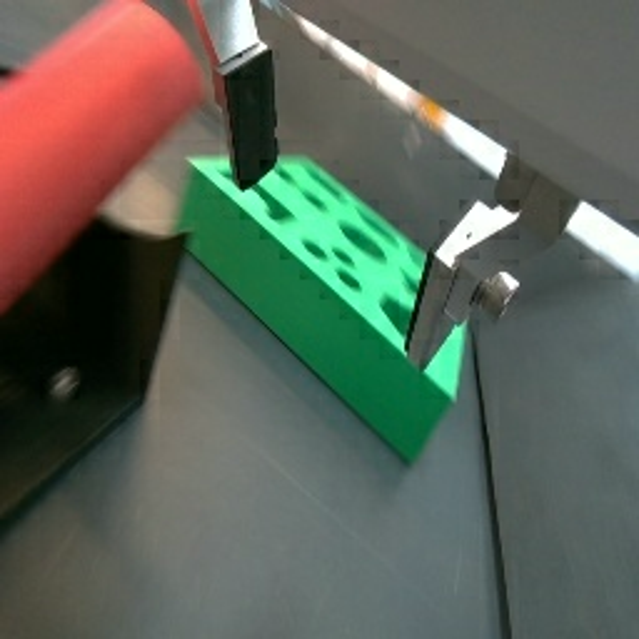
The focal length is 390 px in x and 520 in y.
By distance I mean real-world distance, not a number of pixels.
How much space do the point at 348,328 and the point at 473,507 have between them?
131 millimetres

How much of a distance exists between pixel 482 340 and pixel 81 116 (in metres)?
0.472

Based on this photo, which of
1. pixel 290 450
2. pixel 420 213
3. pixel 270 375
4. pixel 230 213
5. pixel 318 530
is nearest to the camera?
pixel 318 530

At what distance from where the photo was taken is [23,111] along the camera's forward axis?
143 millimetres

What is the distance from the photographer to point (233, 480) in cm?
19.2

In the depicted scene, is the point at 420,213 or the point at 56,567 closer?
the point at 56,567

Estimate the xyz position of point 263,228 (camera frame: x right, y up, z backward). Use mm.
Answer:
(-35, 49, -280)

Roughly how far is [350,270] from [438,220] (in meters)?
0.284

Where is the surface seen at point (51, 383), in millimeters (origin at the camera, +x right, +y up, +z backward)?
(-114, -21, -169)

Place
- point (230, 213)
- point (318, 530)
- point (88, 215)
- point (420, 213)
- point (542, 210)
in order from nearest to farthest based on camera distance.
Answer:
point (542, 210) → point (88, 215) → point (318, 530) → point (230, 213) → point (420, 213)

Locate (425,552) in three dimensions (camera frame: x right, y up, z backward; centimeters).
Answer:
(6.5, -10.1, -22.3)

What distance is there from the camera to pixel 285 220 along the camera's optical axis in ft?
1.091

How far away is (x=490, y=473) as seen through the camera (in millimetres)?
315

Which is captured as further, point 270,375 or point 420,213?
point 420,213

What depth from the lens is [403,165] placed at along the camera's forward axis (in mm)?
542

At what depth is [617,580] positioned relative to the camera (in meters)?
0.203

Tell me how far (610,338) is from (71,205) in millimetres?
453

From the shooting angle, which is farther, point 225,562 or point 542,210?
point 225,562

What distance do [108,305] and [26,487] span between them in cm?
6.7

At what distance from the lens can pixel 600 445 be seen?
28.0 cm

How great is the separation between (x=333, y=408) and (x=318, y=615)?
0.376ft

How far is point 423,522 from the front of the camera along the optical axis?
0.786ft

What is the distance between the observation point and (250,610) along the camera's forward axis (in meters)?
0.156
